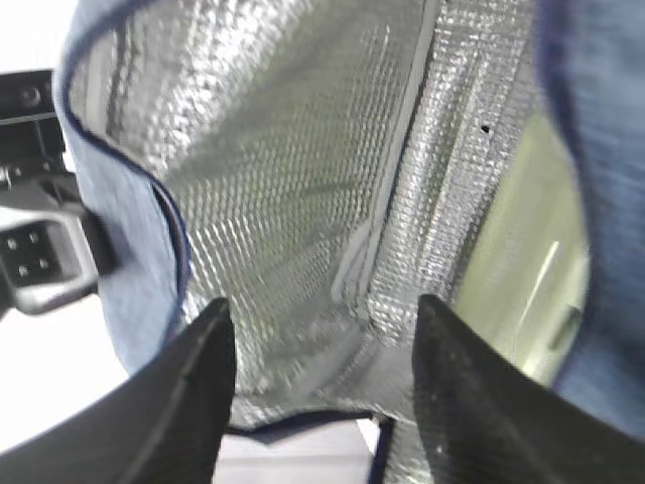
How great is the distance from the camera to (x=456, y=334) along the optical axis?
97mm

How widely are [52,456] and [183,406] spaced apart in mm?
22

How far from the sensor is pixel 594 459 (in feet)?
0.194

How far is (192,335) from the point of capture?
3.85 inches

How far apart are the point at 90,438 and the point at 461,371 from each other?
5.8cm

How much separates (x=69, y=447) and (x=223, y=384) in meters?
0.044

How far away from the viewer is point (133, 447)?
0.064m

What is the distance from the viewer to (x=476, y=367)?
8.5cm

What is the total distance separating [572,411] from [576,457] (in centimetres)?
1.4

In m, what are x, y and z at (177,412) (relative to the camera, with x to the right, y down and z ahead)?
(-0.023, 0.030, 0.078)

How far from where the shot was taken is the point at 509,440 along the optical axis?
0.065 m

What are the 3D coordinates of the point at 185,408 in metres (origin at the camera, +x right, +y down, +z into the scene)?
(-0.023, 0.031, 0.083)

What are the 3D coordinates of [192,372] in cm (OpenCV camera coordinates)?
(-2.3, 2.6, 8.7)

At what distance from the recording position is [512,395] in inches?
3.02

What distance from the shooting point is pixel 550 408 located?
7.3 cm

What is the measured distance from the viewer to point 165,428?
0.072 m

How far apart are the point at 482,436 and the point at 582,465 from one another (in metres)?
0.018
